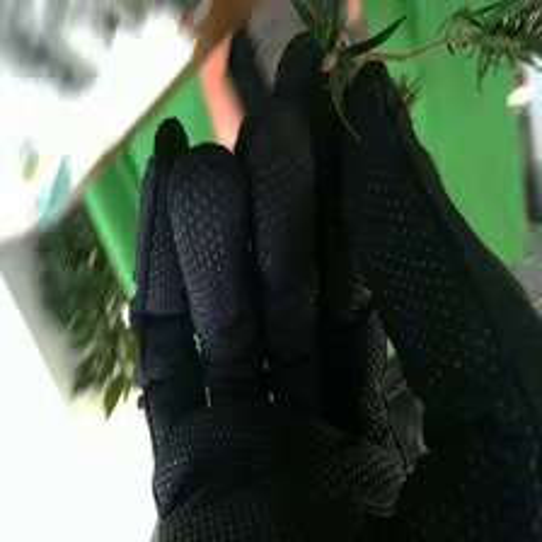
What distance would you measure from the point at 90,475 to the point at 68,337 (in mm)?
836

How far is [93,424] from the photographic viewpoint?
2.891 meters

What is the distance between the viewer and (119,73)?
0.267 metres

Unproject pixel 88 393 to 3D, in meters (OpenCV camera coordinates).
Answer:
(-1.966, 0.740, 2.877)

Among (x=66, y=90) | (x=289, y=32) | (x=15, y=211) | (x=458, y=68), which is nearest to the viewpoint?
(x=66, y=90)

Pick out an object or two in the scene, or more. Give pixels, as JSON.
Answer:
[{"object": "leafy stem", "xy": [344, 52]}]

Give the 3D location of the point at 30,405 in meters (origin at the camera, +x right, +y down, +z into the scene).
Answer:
(-2.319, 0.730, 2.584)

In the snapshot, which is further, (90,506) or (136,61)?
(90,506)

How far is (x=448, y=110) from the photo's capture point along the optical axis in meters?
1.277

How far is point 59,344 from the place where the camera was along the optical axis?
275.6cm

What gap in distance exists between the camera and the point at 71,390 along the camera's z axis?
2.795m

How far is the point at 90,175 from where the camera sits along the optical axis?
40.4 cm

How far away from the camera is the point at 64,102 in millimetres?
240

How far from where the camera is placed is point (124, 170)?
1399 millimetres

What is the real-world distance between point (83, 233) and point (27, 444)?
1.220 meters

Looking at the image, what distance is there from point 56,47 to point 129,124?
18.9 cm

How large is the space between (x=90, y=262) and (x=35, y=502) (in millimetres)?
1368

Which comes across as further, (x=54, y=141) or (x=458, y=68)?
(x=458, y=68)
